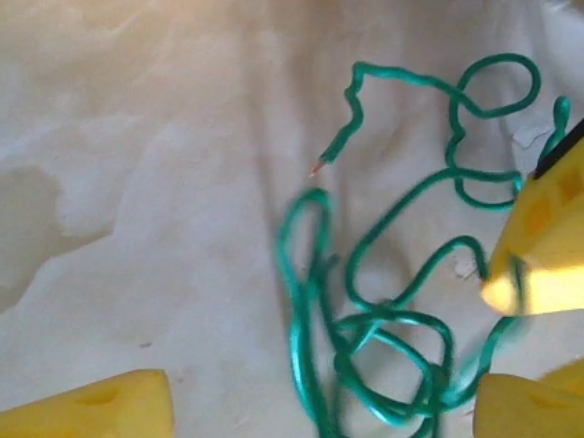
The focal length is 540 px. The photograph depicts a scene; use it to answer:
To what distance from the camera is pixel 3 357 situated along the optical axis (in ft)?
0.42

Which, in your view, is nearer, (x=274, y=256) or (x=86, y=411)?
(x=86, y=411)

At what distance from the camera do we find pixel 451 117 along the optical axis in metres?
0.17

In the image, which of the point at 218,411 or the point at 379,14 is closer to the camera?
the point at 218,411

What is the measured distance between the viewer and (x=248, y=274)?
0.15 meters

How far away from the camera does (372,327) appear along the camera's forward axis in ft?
0.51

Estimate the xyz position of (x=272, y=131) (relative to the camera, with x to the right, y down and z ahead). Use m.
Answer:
(-0.005, -0.025, 0.154)

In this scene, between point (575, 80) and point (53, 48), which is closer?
point (53, 48)

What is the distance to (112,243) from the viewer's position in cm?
13.7

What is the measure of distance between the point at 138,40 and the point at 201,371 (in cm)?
8.8

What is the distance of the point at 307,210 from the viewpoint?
154 millimetres

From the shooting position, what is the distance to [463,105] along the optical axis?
175 millimetres

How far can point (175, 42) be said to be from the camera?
14.8cm

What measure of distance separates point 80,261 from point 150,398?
60mm

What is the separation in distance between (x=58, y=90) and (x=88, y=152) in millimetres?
17

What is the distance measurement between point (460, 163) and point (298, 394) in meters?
0.09

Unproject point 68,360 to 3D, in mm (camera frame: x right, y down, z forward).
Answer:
(-53, 33, 131)
